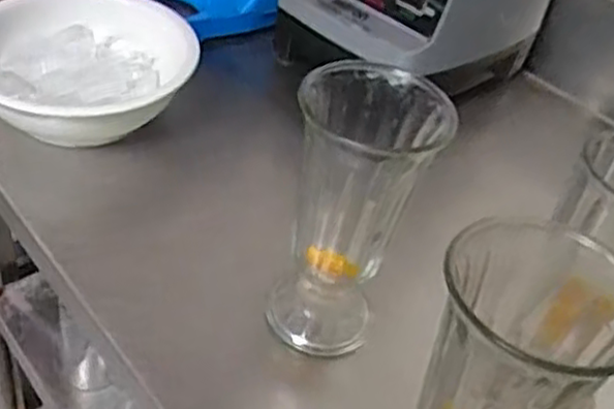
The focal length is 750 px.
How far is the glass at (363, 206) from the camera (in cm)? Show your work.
Edge pixels: (398, 68), (279, 338)
Physical size: about 18.8 cm
Size in the image = sqrt((398 - 279)^2 + (338 - 68)^2) = 295 px
Distance = focal length * physical size / size in the image = 750 * 18.8 / 295 = 47.8 cm
